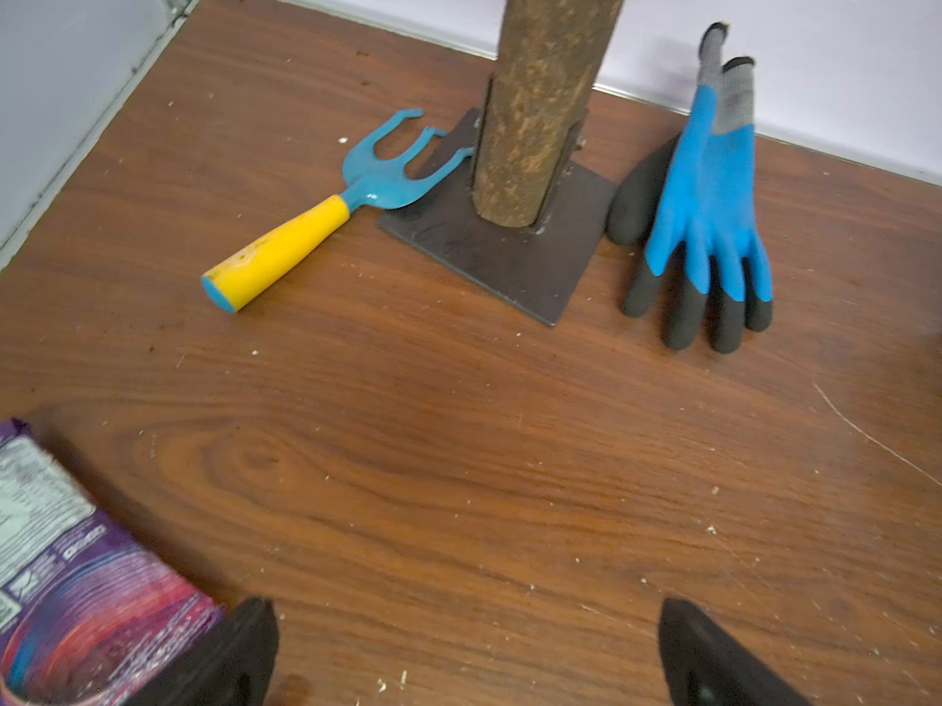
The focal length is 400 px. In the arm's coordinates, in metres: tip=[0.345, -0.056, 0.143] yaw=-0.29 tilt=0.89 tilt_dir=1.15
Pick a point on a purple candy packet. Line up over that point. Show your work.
Purple candy packet: pixel (39, 610)
Going straight down, the gripper lands at: (424, 586)
Offset right in the image ≈ -0.168 m
Offset up in the image ≈ -0.007 m
Image right, in the arm's axes = (cos(yaw), sin(yaw)) = (cos(-0.29), sin(-0.29)) = (0.958, -0.286)
Image up, in the arm's axes = (-sin(yaw), cos(yaw)) = (0.286, 0.958)
Move = offset right × image right + offset up × image up = -0.168 × (0.958, -0.286) + (-0.007) × (0.286, 0.958) = (-0.163, 0.041) m
Goal = tip + move = (0.345, -0.056) + (-0.163, 0.041) = (0.182, -0.015) m
Length of the move = √((-0.163)² + 0.041²) = 0.168 m
Lined up before moving (within 0.02 m)? 0.168 ≥ 0.02, so no
